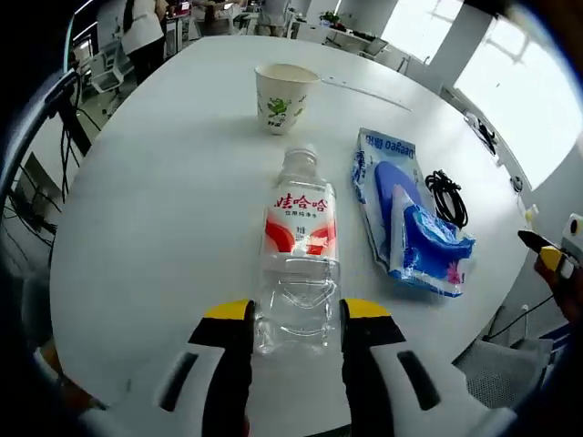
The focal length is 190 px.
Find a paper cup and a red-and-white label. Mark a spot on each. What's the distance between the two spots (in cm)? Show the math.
Paper cup: at (284, 84), depth ~ 16.2 cm
Red-and-white label: at (301, 227), depth ~ 11.6 cm
Gap in the image plane ~ 14.2 cm
Depth gap = 16.2 - 11.6 = 4.6 cm
Straight-line distance = sqrt(gap in the image plane**2 + depth gap**2) = sqrt(14.2**2 + 4.6**2) = 14.9 cm
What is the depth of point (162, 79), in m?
0.27
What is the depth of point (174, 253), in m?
0.14
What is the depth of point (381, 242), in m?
0.17
